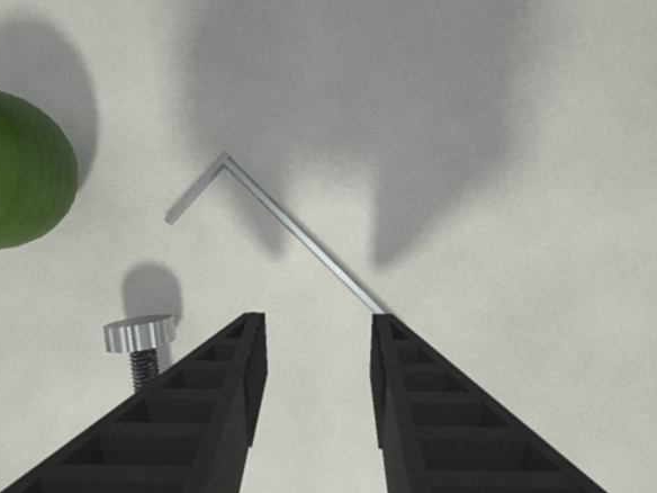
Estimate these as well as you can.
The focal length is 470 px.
Give me the direct distance from the hex key at (280,216) to pixel (164,124).
About 1.8 inches.
How far away from the viewer does the hex key at (280,216) sit?
About 5.4 inches.
What is the distance between the camera and pixel (239,218)?
About 5.6 inches.
Give me the range from the camera to the ball at (14,171).
About 4.4 inches.
Tell me the distance from the viewpoint to the bolt at (138,340).
About 5.0 inches.
How far from the camera would you say pixel (402,91) is?
About 5.3 inches.
What's the distance to pixel (277,240) from the camera position?
About 5.5 inches.
How far from the camera would you say pixel (70,170) is?
About 5.0 inches.
